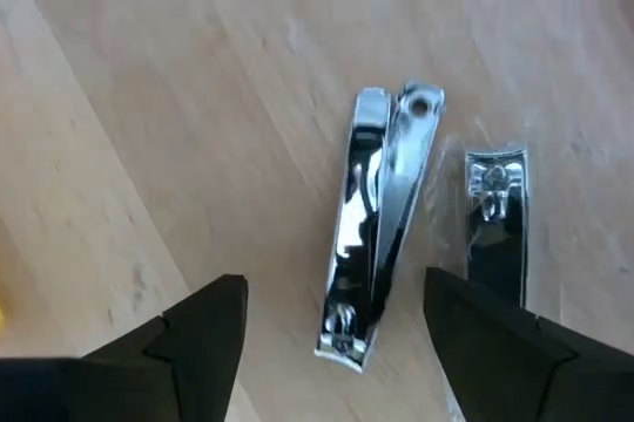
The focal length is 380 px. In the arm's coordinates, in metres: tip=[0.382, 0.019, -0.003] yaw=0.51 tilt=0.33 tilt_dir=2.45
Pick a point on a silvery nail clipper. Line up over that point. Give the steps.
Silvery nail clipper: pixel (372, 223)
Where the gripper would land: (334, 281)
Offset right in the image: about 0.010 m
Offset up in the image: about 0.017 m
Image right, in the arm's axes = (cos(yaw), sin(yaw)) = (cos(0.51), sin(0.51)) = (0.873, 0.488)
Image up, in the arm's axes = (-sin(yaw), cos(yaw)) = (-0.488, 0.873)
Move = offset right * image right + offset up * image up = 0.010 * (0.873, 0.488) + 0.017 * (-0.488, 0.873) = (0.000, 0.020) m
New position = tip + move = (0.382, 0.019) + (0.000, 0.020) = (0.382, 0.039) m
Length of the move = sqrt(0.000^2 + 0.020^2) = 0.02000 m
Lined up already (within 0.02 m)? 0.02000 >= 0.02, so no
